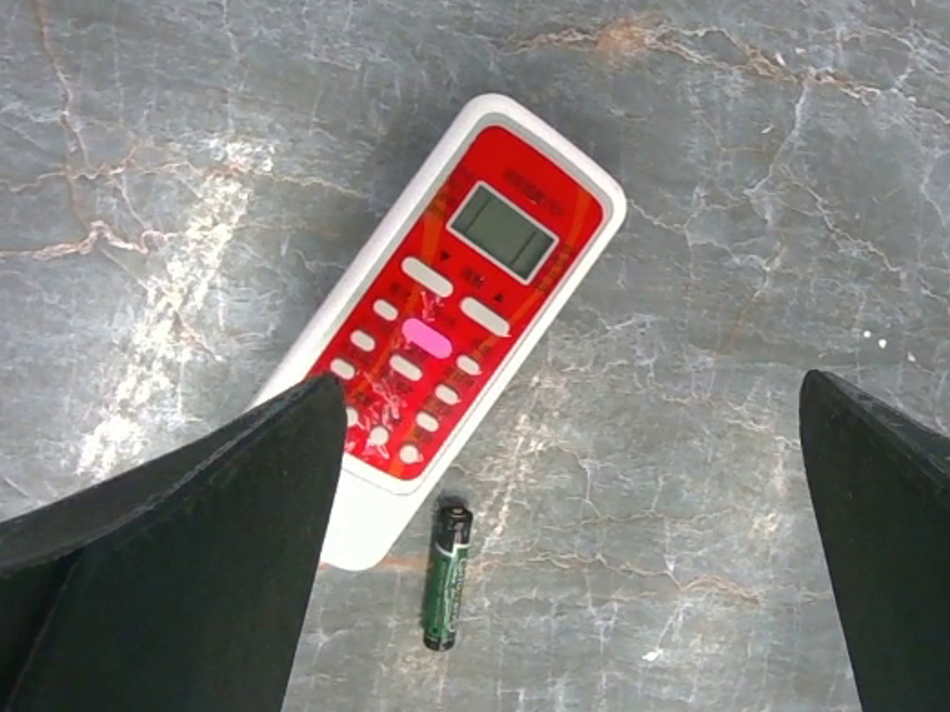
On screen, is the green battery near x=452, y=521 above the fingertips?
No.

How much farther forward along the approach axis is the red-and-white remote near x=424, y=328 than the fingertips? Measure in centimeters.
4.6 centimeters from the fingertips.

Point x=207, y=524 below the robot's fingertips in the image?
Yes.

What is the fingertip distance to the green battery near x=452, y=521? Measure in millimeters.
Roughly 102 millimeters.

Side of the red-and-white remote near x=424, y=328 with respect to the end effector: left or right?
Left for the red-and-white remote near x=424, y=328.

